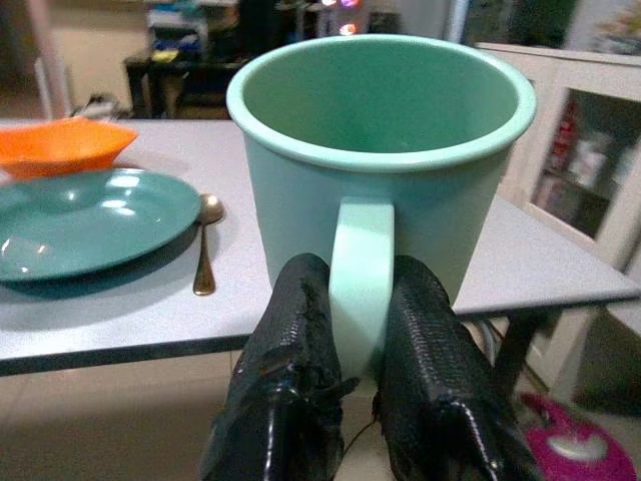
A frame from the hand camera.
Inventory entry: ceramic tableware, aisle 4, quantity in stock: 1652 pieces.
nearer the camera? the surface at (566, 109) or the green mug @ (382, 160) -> the green mug @ (382, 160)
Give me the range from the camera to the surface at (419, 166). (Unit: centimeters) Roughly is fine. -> about 8 cm
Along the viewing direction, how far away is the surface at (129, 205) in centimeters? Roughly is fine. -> about 46 cm
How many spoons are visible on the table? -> One spoon
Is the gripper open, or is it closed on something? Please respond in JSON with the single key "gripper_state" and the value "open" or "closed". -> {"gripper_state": "closed"}
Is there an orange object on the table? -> Yes, there is an orange object on the table.
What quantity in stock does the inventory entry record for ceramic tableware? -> The inventory entry records 1652 pieces in stock.
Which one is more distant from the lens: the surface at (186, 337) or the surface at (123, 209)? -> the surface at (123, 209)
